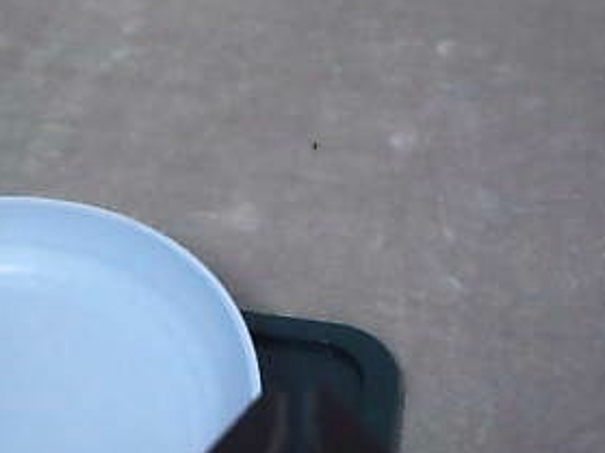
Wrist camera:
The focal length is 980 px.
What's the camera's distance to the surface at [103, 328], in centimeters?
34.8 centimeters
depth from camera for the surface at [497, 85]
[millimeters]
490 millimeters
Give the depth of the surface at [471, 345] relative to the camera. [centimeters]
36.4 centimeters
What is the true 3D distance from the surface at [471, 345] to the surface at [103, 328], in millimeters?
134 millimeters
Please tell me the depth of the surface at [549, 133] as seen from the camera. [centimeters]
46.1 centimeters
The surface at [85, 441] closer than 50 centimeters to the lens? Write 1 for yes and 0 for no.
1
